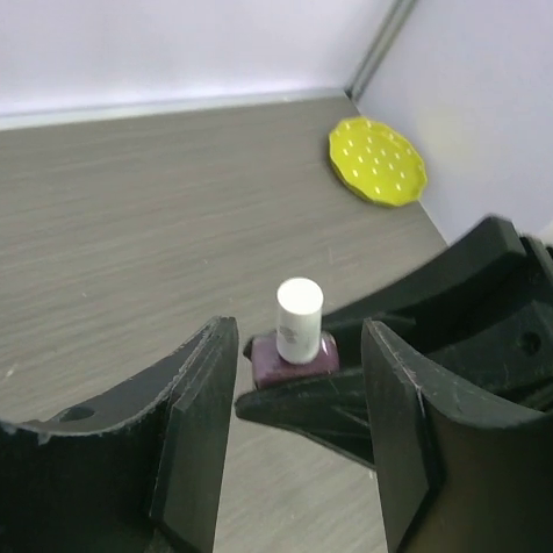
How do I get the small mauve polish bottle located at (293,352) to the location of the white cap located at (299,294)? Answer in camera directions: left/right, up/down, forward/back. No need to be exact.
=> right 0cm / up 2cm / back 2cm
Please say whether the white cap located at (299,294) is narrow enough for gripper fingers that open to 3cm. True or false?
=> true
